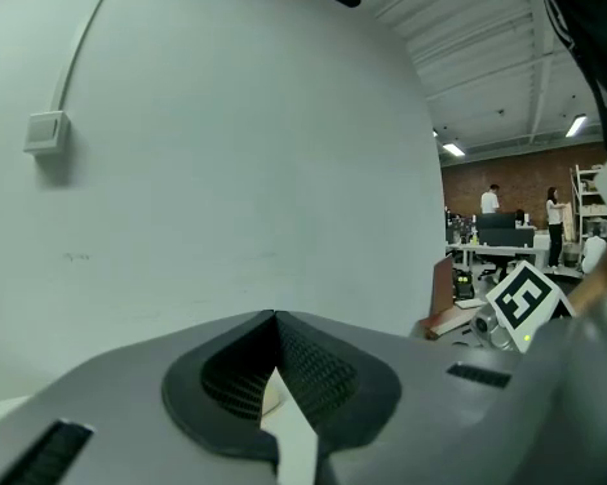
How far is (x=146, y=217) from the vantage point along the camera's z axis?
0.33 metres

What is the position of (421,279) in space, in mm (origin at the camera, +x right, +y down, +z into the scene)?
(695, 227, 1092)

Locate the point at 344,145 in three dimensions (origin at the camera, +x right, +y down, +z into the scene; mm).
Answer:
(153, -344, 645)

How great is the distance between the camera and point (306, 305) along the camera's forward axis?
586 mm

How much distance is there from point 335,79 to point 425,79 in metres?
1.93

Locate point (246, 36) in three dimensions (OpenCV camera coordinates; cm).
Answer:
(-15.8, -63.7, 39.1)

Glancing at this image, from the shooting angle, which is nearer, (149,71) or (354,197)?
(149,71)

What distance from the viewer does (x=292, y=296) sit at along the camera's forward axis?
555mm

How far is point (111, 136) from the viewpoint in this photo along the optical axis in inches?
10.06

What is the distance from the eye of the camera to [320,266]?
0.61m

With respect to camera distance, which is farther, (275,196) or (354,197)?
(354,197)

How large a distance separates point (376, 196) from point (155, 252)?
2.524ft

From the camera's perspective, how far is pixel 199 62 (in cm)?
33.4

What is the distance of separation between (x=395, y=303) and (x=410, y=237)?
13.13 inches

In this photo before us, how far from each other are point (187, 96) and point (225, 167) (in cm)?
20.7

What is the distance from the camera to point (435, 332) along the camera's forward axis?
0.94 meters

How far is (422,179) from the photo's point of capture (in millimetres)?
1060

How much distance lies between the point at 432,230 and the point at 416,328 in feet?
2.01

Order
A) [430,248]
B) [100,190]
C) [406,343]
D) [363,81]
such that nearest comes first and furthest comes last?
[406,343], [100,190], [363,81], [430,248]

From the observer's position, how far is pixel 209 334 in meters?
0.07

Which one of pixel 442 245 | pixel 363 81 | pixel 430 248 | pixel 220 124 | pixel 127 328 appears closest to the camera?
pixel 127 328

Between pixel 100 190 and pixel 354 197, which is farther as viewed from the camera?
pixel 354 197

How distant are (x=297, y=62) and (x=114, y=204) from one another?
704mm
